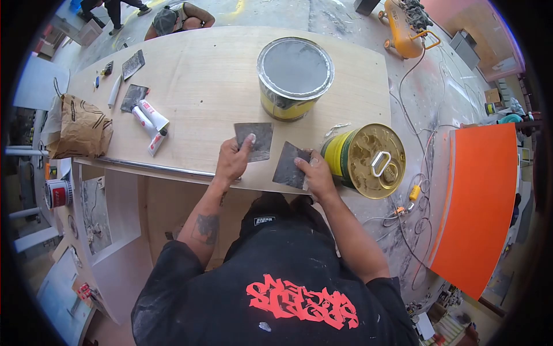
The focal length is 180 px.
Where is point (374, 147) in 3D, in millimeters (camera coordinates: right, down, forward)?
(208, -50, 339)

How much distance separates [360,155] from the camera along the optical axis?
338mm

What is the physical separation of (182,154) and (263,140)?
28.0 centimetres

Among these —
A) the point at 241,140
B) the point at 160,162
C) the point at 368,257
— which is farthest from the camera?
the point at 160,162

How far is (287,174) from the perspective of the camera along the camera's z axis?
1.500 feet

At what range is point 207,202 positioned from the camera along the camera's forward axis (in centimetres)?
35.2

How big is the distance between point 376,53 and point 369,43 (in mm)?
1363

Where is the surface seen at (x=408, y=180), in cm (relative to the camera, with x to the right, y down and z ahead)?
(140.1, 10.5, 150.8)

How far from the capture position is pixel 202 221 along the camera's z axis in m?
0.343

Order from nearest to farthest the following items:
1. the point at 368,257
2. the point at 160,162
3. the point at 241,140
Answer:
the point at 368,257 < the point at 241,140 < the point at 160,162

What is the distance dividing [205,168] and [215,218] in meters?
0.209

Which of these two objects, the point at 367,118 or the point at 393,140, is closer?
the point at 393,140

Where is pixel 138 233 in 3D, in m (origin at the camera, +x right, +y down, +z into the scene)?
(-1.241, 0.558, 1.134)

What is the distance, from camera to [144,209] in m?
1.202

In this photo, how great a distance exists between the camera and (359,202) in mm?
1433

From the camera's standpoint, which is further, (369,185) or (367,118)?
(367,118)

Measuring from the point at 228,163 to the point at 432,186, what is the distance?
2.340m

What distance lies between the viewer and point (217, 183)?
1.184 ft

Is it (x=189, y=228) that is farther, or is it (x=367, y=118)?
(x=367, y=118)

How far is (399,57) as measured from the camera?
53.89 inches

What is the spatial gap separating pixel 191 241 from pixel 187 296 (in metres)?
0.173

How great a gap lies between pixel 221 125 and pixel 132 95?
1.424 feet

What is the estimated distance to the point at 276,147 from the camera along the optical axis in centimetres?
52.1
